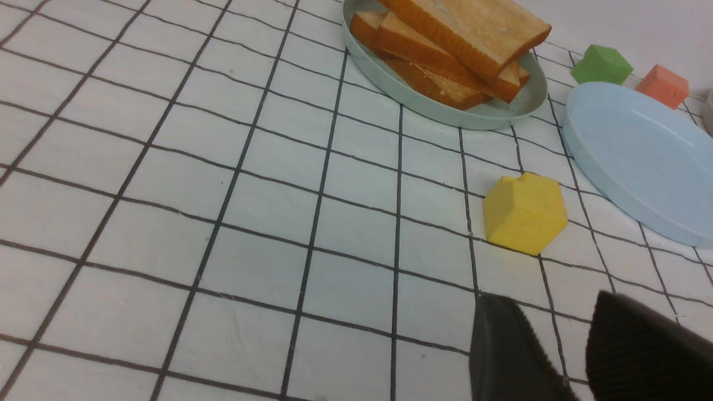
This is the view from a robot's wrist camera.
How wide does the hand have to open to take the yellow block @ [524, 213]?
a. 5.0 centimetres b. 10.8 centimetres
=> a.
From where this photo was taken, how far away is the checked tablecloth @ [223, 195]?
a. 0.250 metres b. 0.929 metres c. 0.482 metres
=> a.
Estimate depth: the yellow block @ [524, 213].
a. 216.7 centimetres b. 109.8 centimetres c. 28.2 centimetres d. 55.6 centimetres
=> c.
